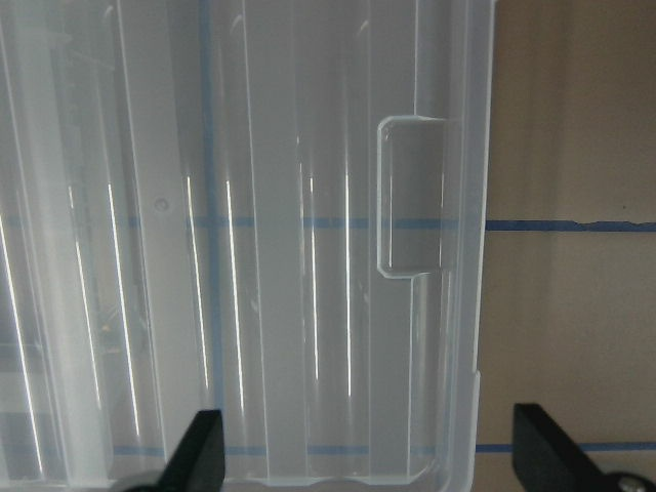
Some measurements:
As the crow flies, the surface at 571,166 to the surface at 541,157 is 0.030 metres.
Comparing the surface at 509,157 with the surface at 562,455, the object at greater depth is the surface at 509,157.
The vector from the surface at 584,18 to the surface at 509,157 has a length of 0.132 metres.
